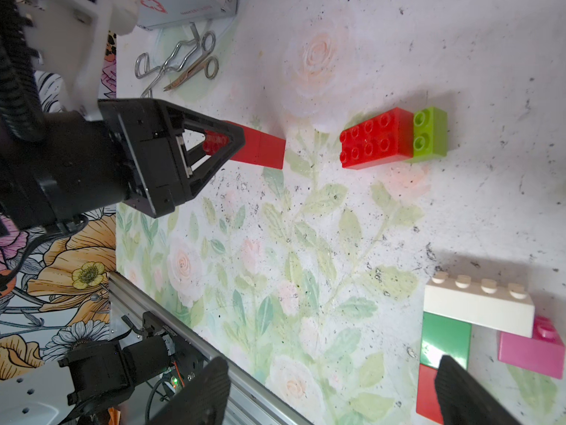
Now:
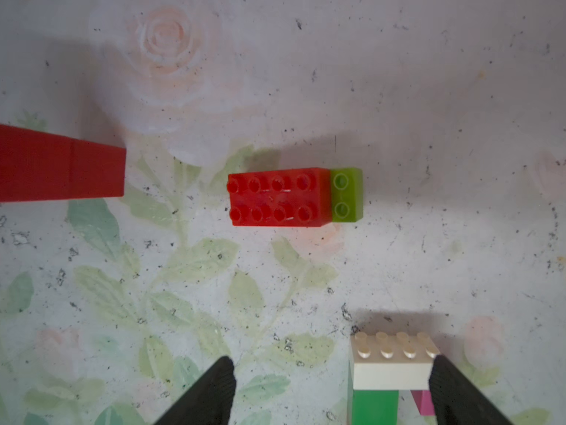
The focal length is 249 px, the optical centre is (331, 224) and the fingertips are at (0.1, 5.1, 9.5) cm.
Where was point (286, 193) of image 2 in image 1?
[373, 132]
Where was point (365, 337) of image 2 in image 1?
[445, 274]
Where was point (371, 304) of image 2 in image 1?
[457, 246]
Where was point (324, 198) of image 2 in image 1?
[403, 134]
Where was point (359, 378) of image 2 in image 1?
[430, 300]
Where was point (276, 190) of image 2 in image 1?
[368, 132]
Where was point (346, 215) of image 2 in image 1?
[422, 147]
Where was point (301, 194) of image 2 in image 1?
[382, 130]
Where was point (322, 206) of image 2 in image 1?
[400, 139]
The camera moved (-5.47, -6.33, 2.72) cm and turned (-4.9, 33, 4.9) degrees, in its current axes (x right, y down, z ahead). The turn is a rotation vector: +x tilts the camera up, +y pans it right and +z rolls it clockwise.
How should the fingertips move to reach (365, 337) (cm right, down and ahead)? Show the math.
Same point in image 1: (445, 274)
Lens distortion: small
Without the rotation = (445, 274) rotated by (4.9, -33, -4.9) degrees = (296, 245)
Disparity in y = 245 − 337 = -92 px
Pixels from centre = 245 − 224 = 21 px
Depth = (focal length × move down − pixels from centre × move ahead) ÷ disparity = (249 × (-6.33) − 21 × 2.72) ÷ (-92) = (-1576.17 − 57.12) ÷ (-92) = -1633.29 ÷ (-92) = 17.8 cm
Right of the camera ≈ 2.4 cm
Down from the camera ≈ 7.5 cm
From the fingertips = (right, down, depth) − fingertips = (2.4, 7.5, 17.8) − (0.1, 5.1, 9.5) = (2.3, 2.4, 8.3) cm
Between the fingers? no
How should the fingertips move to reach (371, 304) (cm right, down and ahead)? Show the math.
Same point in image 1: (457, 246)
Lens distortion: small
Without the rotation = (457, 246) rotated by (4.9, -33, -4.9) degrees = (304, 219)
Disparity in y = 219 − 304 = -85 px
Pixels from centre = 219 − 224 = -5 px
Depth = (focal length × move down − pixels from centre × move ahead) ÷ disparity = (249 × (-6.33) − (-5) × 2.72) ÷ (-85) = (-1576.17 − (-13.6)) ÷ (-85) = -1562.57 ÷ (-85) = 18.4 cm
Right of the camera ≈ 3.0 cm
Down from the camera ≈ 5.5 cm
From the fingertips = (right, down, depth) − fingertips = (3.0, 5.5, 18.4) − (0.1, 5.1, 9.5) = (2.9, 0.4, 8.9) cm
Between the fingers? no
